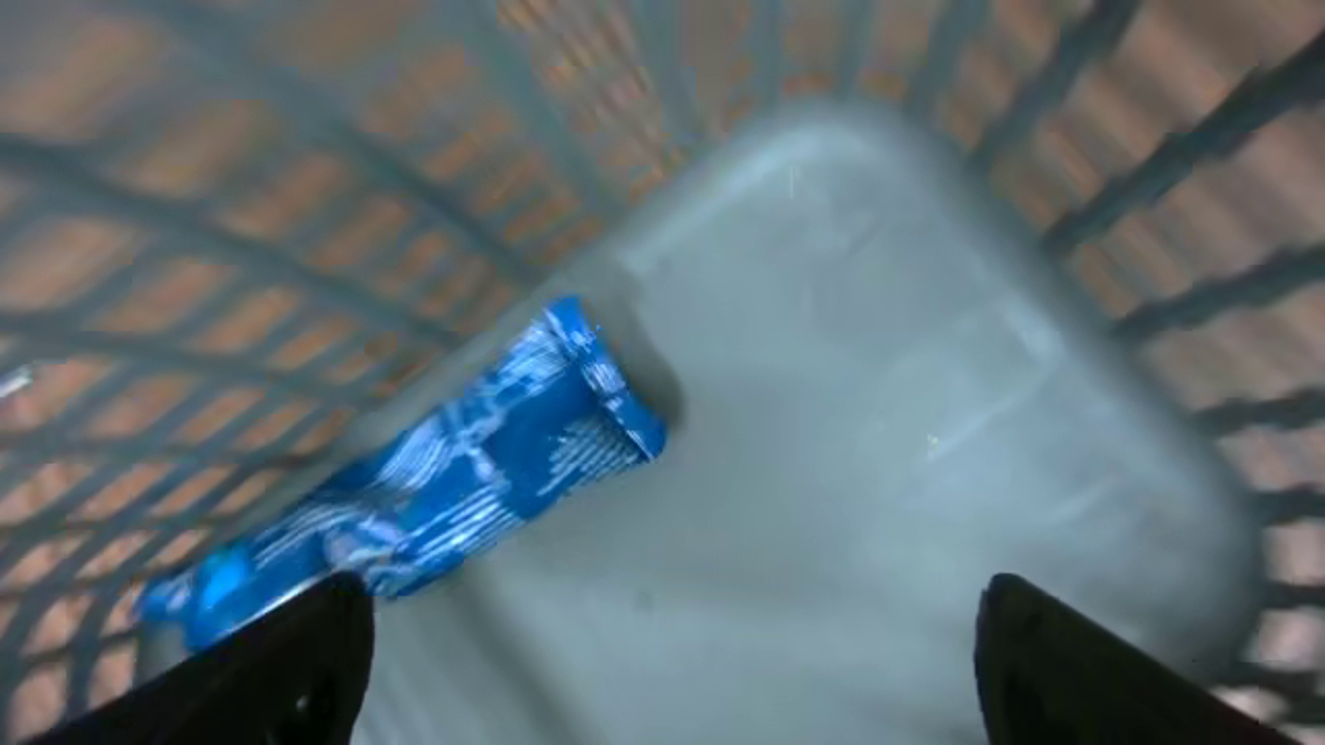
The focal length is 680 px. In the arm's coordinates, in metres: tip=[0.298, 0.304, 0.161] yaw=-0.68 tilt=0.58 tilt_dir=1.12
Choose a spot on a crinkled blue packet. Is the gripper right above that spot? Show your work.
Crinkled blue packet: at (545, 427)
Spot straight below the gripper: (725, 515)
Gap right in the image ~ -0.057 m
Gap up in the image ~ 0.030 m
Image right, in the arm's axes = (cos(yaw), sin(yaw)) = (cos(-0.68), sin(-0.68)) = (0.778, -0.629)
Image up, in the arm's axes = (-sin(yaw), cos(yaw)) = (0.629, 0.778)
Move = gap right * image right + gap up * image up = -0.057 * (0.778, -0.629) + 0.030 * (0.629, 0.778) = (-0.025, 0.059) m
New position = tip + move = (0.298, 0.304) + (-0.025, 0.059) = (0.273, 0.363) m
Length of the move = sqrt((-0.025)**2 + 0.059**2) = 0.064 m
Lined up (within 0.02 m)? 0.064 >= 0.02, so no
